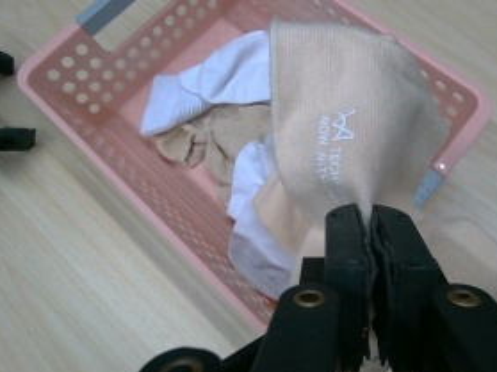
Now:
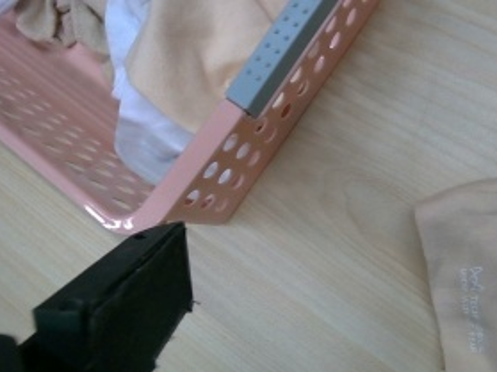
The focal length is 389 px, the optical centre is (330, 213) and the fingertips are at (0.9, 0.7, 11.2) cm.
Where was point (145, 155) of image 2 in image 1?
[247, 263]
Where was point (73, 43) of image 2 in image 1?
[196, 164]
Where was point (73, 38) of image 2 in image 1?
[198, 162]
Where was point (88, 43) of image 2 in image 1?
[215, 172]
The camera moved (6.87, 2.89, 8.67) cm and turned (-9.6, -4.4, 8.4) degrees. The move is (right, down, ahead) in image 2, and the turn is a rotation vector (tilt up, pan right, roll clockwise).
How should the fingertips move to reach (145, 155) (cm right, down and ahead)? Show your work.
In image 1: (247, 263)
Lens distortion: small
With the camera's turn undone = (247, 263) rotated by (9.6, 4.4, -8.4) degrees = (282, 207)
Shift in x = 282 - 145 = 137 px
Pixels from centre = 282 - 330 = -48 px
Depth = (focal length * move right - pixels from centre * move ahead) / shift = (389 * 6.87 - (-48) * 8.67) / 137 = (2672.43 - (-416.16)) / 137 = 3088.59 / 137 = 22.5 cm
Right of the camera: about -10.9 cm
Down from the camera: about -3.4 cm
Offset = (right, down, depth) - fingertips = (-10.9, -3.4, 22.5) - (0.9, 0.7, 11.2) = (-11.8, -4.1, 11.3) cm
Between the fingers? no
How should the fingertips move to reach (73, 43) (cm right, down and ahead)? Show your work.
In image 1: (196, 164)
Lens distortion: small
With the camera's turn undone = (196, 164) rotated by (9.6, 4.4, -8.4) degrees = (214, 116)
Shift in x = 214 - 73 = 141 px
Pixels from centre = 214 - 330 = -116 px
Depth = (focal length * move right - pixels from centre * move ahead) / shift = (389 * 6.87 - (-116) * 8.67) / 141 = (2672.43 - (-1005.72)) / 141 = 3678.15 / 141 = 26.1 cm
Right of the camera: about -17.4 cm
Down from the camera: about -11.6 cm
Offset = (right, down, depth) - fingertips = (-17.4, -11.6, 26.1) - (0.9, 0.7, 11.2) = (-18.3, -12.3, 14.9) cm
Between the fingers? no
